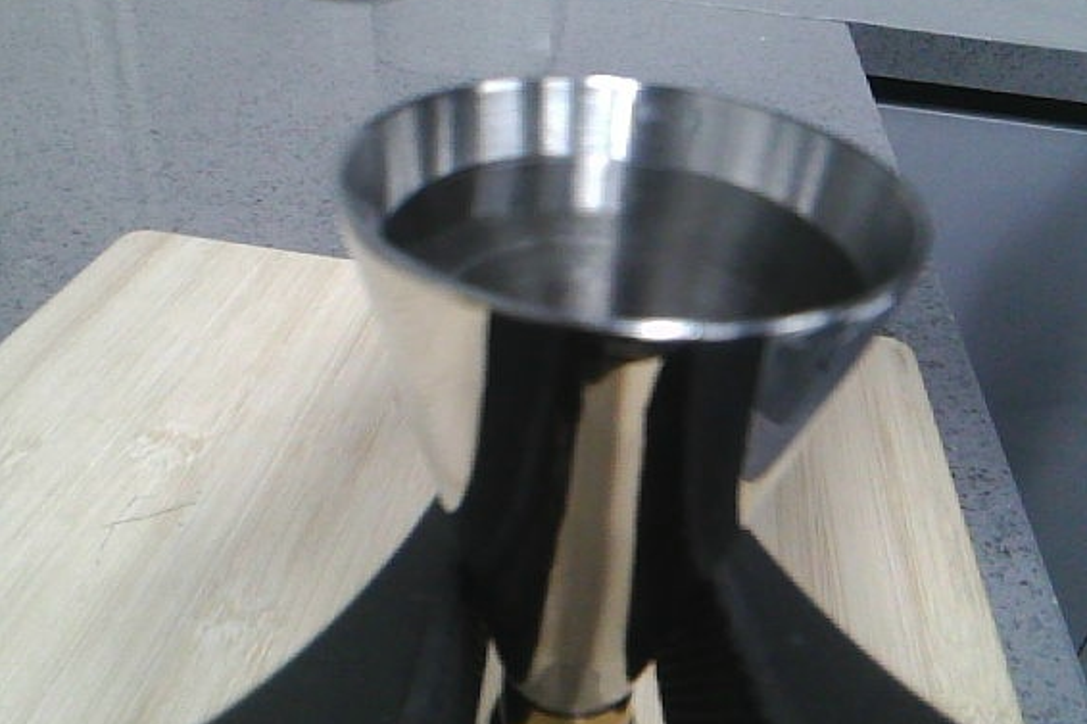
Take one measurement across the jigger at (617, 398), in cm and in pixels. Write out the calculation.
Actual size ~ 3.7 cm
Endpoints: (426, 454), (876, 324)
Size in pixels = sqrt((876 - 426)**2 + (454 - 324)**2) = 468 px
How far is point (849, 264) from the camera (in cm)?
8.4
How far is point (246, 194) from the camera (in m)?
0.412
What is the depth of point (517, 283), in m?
0.095
